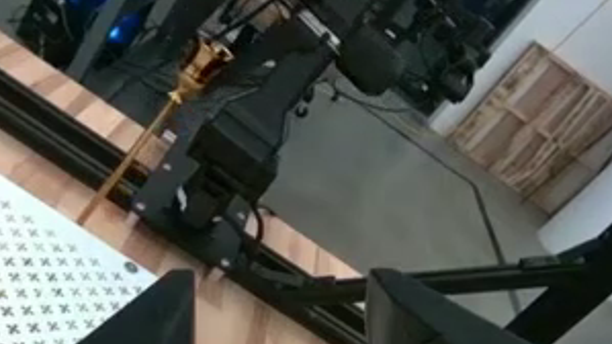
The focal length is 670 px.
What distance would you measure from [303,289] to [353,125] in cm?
397.7

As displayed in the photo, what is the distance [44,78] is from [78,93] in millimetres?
50

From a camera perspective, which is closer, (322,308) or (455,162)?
(322,308)

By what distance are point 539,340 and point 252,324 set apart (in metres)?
0.309

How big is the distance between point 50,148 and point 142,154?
0.132 meters

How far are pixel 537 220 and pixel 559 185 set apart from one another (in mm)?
328

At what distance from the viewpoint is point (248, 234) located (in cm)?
77.1

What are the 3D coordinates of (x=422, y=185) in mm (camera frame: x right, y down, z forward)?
(765, 92, 4587)

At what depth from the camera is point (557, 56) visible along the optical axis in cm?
526.2

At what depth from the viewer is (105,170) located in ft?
2.361

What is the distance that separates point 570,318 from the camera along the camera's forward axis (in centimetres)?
72.0

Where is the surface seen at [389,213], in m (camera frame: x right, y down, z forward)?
(0.456, 0.238, 3.808)

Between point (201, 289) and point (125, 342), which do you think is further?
point (201, 289)

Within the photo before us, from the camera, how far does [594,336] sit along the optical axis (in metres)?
4.181

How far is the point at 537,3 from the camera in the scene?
5160 mm

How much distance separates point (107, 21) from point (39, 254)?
5.752 ft

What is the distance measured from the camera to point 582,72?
526.2 cm

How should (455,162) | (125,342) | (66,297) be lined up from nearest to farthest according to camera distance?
(125,342), (66,297), (455,162)

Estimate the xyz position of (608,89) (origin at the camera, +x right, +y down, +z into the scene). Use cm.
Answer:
(223.8, -61.6, 525.9)

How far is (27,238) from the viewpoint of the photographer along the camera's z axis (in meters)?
0.377

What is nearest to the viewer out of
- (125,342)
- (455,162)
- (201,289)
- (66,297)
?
(125,342)

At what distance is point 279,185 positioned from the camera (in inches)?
125.68
